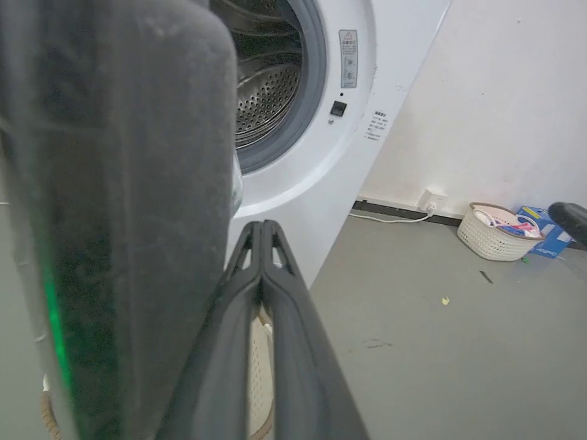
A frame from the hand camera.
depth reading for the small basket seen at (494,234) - 1247 mm.
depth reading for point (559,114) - 1166 mm.
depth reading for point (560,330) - 1016 mm.
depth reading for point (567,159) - 1308 mm.
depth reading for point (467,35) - 944 mm.
